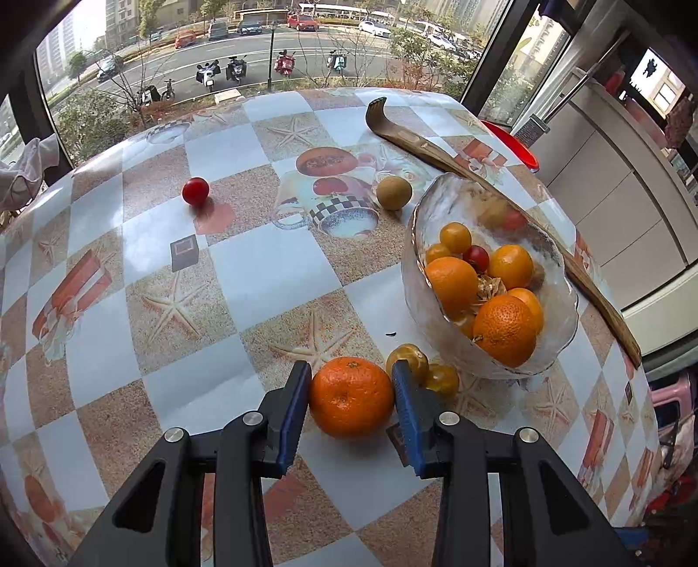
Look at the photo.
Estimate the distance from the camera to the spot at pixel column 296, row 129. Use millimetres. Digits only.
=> 214
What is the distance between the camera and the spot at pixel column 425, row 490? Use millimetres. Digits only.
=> 119
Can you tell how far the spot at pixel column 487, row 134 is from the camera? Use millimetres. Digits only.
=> 296
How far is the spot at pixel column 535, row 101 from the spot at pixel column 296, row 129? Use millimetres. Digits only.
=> 1677
